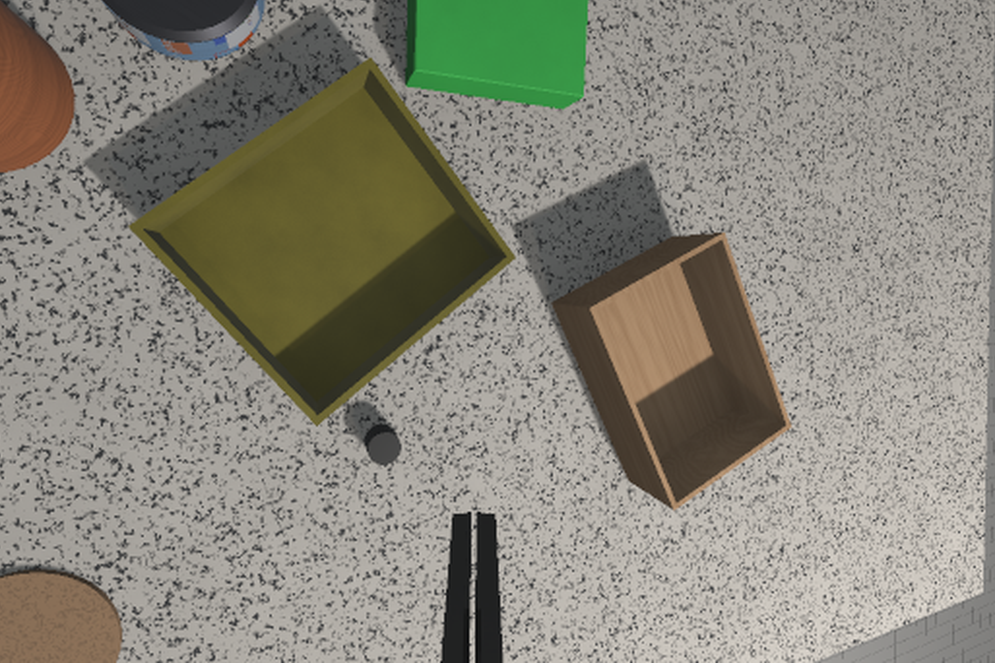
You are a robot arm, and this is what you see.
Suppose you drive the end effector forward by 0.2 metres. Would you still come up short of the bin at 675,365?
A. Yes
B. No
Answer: A. Yes
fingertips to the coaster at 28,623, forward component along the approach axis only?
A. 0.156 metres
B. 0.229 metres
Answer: A. 0.156 metres
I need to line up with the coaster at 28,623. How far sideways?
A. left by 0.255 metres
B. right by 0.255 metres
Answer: A. left by 0.255 metres
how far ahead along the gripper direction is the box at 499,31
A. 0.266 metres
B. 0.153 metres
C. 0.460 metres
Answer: A. 0.266 metres
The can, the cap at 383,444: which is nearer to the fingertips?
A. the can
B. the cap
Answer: B. the cap
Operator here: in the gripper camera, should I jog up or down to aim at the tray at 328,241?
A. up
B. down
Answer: A. up
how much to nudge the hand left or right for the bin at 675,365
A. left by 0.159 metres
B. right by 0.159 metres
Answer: B. right by 0.159 metres
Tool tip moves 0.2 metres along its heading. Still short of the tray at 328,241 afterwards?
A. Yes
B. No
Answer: A. Yes
